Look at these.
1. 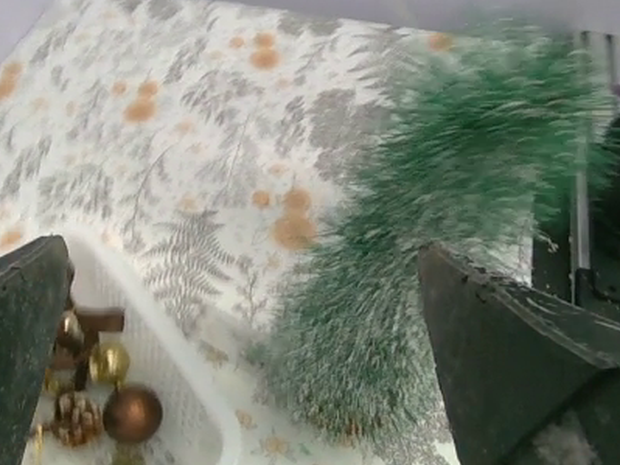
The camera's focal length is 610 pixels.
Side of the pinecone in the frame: left.
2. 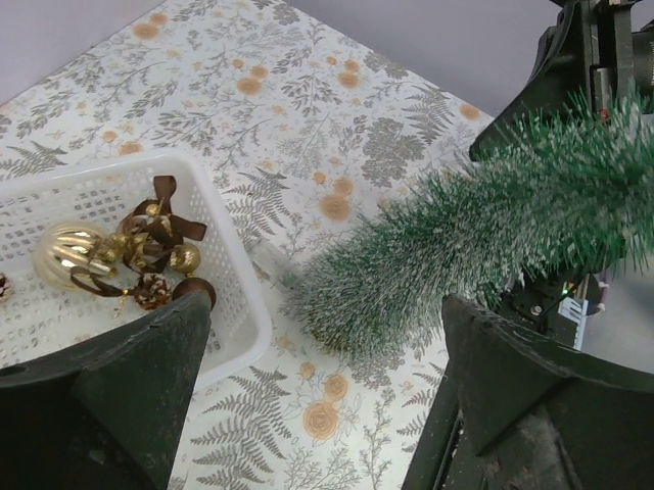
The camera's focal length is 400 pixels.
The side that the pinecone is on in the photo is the left.
